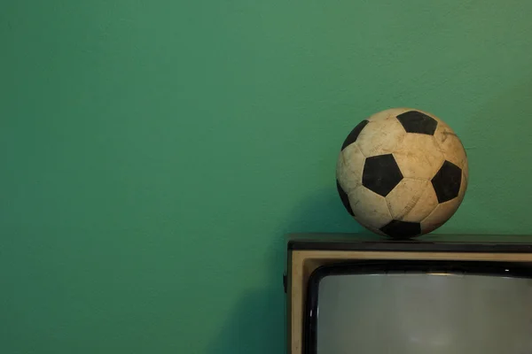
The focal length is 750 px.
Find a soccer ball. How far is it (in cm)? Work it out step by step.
Position in the image: (402, 173)
Opposite edges: (338, 188), (466, 157)
Size in the image = sqrt((466 - 338)^2 + (188 - 157)^2) = 132 px
Real size ≈ 21.9 cm
Depth = focal length * real size / size in the image = 750 * 21.9 / 132 = 124.4 cm
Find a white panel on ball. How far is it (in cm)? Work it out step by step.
Position in the image: (380, 137)
Opposite edges: (358, 147), (402, 126)
Size in the image = sqrt((402 - 358)^2 + (147 - 126)^2) = 49 px
Real size ≈ 8.0 cm
Depth = focal length * real size / size in the image = 750 * 8.0 / 49 = 122.4 cm
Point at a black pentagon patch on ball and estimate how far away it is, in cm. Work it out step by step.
Position in the image: (381, 173)
Opposite edges: (375, 192), (387, 154)
Size in the image = sqrt((387 - 375)^2 + (192 - 154)^2) = 40 px
Real size ≈ 6.6 cm
Depth = focal length * real size / size in the image = 750 * 6.6 / 40 = 123.8 cm
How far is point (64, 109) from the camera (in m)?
1.625
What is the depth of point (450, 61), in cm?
160.0
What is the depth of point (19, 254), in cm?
160.9
